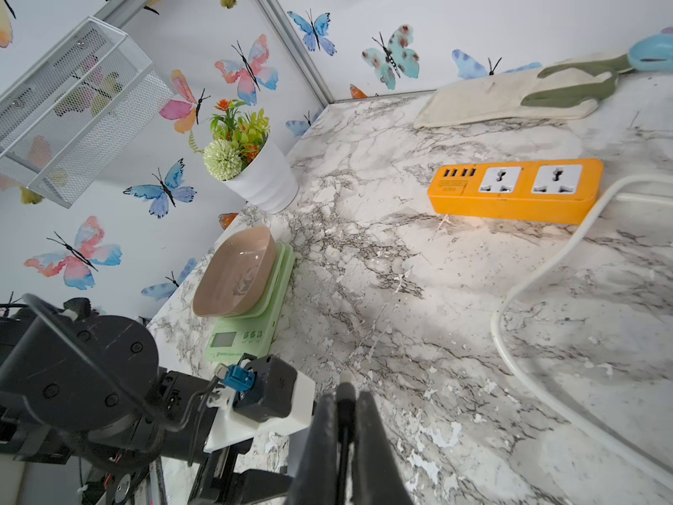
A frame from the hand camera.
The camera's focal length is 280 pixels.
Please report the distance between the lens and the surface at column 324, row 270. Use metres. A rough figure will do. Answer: I'd say 0.42 m.
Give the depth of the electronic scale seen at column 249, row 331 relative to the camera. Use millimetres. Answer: 411 mm from the camera.
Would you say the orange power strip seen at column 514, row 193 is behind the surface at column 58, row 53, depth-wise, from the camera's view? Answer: No.
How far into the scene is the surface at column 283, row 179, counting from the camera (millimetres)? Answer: 558 mm.
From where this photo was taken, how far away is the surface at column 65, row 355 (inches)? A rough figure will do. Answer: Approximately 6 in.
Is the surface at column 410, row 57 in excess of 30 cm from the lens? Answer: Yes.
